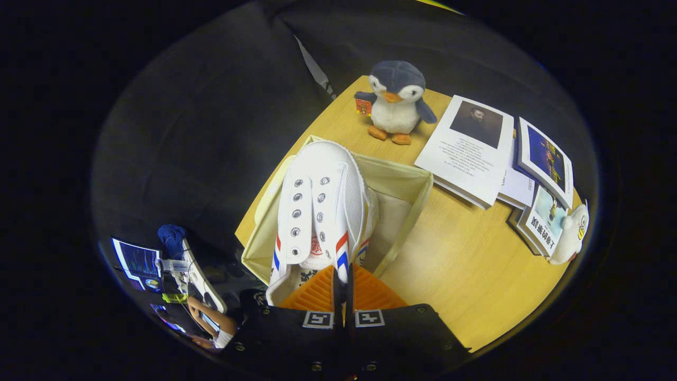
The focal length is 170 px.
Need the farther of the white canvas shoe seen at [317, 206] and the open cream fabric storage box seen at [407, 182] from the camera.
The open cream fabric storage box.
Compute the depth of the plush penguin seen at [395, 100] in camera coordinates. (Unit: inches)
9.7 inches.
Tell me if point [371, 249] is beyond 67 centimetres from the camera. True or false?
False.
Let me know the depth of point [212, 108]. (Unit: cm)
45.0 centimetres.
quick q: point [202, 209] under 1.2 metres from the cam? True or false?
True.
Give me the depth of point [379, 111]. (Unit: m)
0.324 metres.
